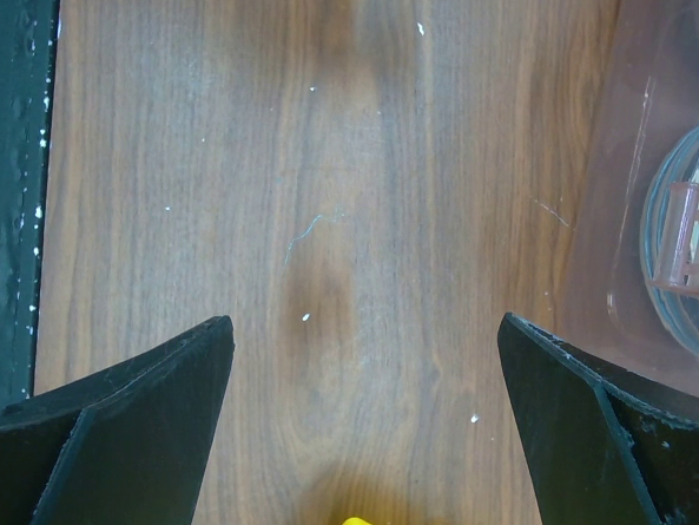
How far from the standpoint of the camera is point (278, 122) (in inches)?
12.07

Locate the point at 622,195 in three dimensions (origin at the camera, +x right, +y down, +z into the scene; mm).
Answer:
(207, -51, 341)

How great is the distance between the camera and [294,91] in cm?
30.8

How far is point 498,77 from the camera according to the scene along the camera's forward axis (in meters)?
0.33

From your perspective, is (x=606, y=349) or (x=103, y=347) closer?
(x=103, y=347)

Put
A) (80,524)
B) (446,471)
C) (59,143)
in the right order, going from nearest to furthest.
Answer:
(80,524), (59,143), (446,471)

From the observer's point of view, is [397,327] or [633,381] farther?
[397,327]

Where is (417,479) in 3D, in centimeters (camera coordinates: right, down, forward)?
(4.8, 15.1, 31.7)

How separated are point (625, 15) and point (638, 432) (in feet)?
1.25

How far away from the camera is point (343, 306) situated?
0.31m

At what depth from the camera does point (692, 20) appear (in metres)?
0.35

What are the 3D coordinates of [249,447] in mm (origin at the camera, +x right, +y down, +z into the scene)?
(-65, 120, 302)

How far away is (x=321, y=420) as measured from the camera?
30.8 centimetres

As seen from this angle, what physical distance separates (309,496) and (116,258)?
0.648ft

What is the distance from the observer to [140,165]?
0.966 ft

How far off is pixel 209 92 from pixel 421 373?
9.15 inches

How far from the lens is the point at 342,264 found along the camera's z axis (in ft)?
1.02

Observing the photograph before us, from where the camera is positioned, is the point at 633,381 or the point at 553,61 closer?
the point at 633,381

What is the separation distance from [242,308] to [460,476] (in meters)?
0.19

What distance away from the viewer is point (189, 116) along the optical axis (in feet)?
0.98

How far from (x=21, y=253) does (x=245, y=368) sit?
0.15 meters

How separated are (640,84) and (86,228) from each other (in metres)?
0.40

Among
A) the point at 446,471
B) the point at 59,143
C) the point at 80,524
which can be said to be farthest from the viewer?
the point at 446,471
